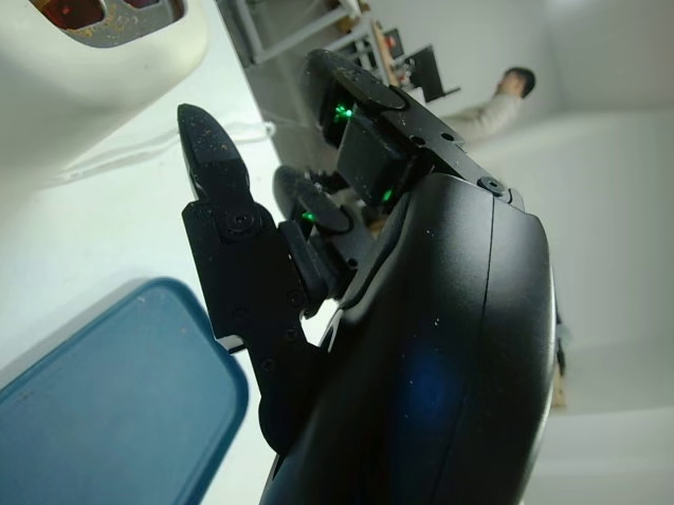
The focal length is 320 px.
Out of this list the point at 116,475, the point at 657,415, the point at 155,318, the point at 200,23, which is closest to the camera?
the point at 200,23

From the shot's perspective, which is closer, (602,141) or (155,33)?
(155,33)

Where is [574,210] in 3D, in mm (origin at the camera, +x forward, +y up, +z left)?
(3418, 444, -2506)

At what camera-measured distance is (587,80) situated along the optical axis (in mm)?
3176

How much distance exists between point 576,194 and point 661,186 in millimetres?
739

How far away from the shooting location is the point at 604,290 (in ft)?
11.702

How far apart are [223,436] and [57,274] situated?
0.202 metres

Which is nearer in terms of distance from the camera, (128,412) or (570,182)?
(128,412)

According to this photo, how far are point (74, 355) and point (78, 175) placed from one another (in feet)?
0.435

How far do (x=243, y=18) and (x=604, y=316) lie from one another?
4.645 m

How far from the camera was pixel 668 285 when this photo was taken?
3.378m

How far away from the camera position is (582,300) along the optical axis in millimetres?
3649

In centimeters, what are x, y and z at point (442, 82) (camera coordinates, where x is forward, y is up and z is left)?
(354.7, 189.6, -117.9)

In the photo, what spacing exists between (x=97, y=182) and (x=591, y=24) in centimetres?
433.4

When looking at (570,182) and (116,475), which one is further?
(570,182)

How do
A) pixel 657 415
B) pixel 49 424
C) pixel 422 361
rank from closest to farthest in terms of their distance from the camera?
pixel 422 361, pixel 49 424, pixel 657 415

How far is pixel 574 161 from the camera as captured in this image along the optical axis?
330.4cm

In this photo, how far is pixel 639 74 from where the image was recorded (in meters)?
2.914

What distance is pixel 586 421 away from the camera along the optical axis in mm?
3353

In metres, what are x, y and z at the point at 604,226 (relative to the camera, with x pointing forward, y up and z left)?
(3.388, 0.273, -2.809)

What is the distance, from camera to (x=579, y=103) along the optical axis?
328.1 centimetres

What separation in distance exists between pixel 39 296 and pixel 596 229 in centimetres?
436.1

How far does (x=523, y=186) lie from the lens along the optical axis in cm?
346.6
